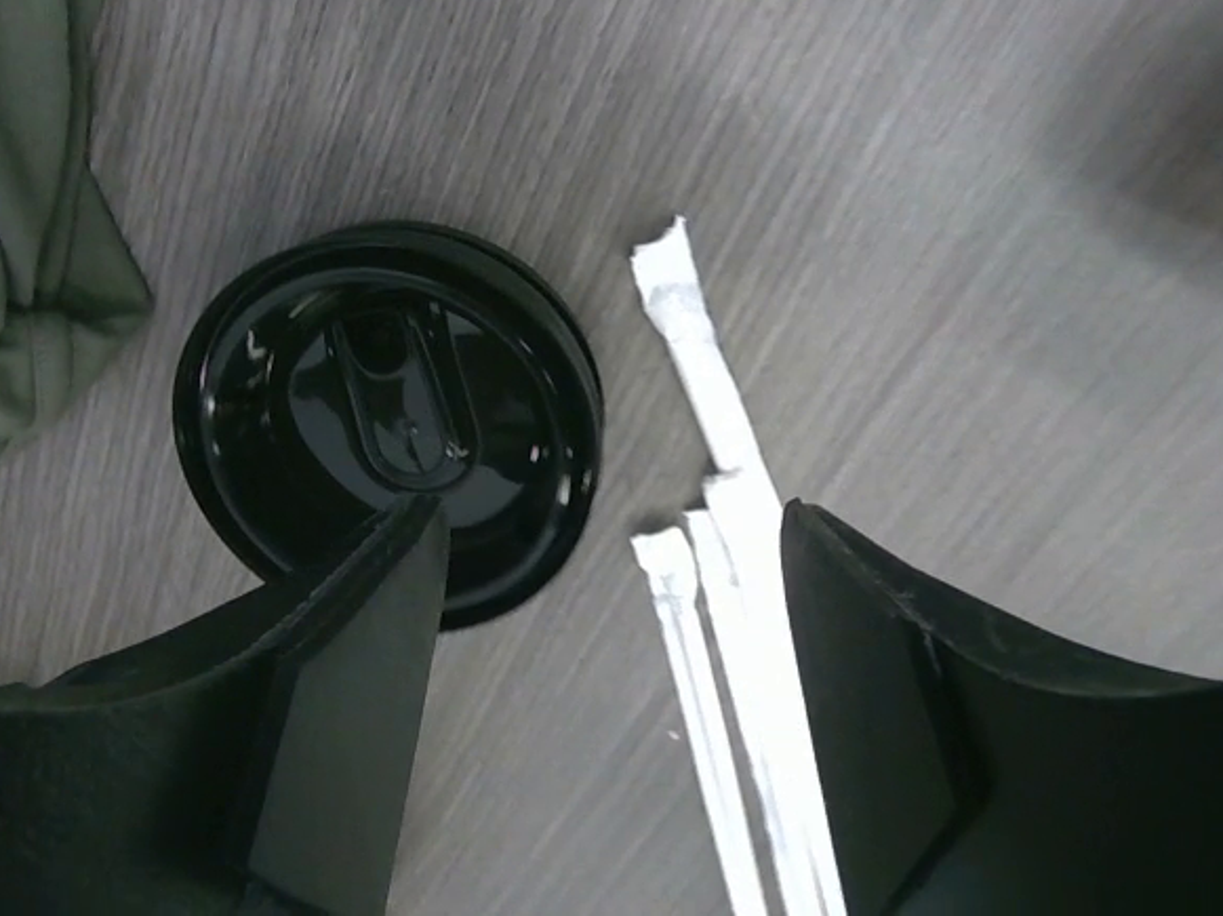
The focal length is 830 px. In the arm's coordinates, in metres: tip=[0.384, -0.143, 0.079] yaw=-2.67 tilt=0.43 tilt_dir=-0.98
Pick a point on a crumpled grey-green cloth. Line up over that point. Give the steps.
Crumpled grey-green cloth: at (30, 180)
Where the gripper would land: (629, 374)
Offset right in the picture: about -0.123 m
Offset up in the picture: about 0.051 m
Picture right, in the arm's axes = (cos(yaw), sin(yaw)) = (cos(-2.67), sin(-2.67)) = (-0.891, -0.454)
Picture up, in the arm's axes = (-sin(yaw), cos(yaw)) = (0.454, -0.891)
Move = offset right * picture right + offset up * picture up = -0.123 * (-0.891, -0.454) + 0.051 * (0.454, -0.891) = (0.133, 0.010) m
Target = tip + move = (0.384, -0.143) + (0.133, 0.010) = (0.517, -0.133) m
Distance to move = sqrt(0.133^2 + 0.010^2) = 0.133 m
Lined up before moving (within 0.02 m)? 0.133 >= 0.02, so no
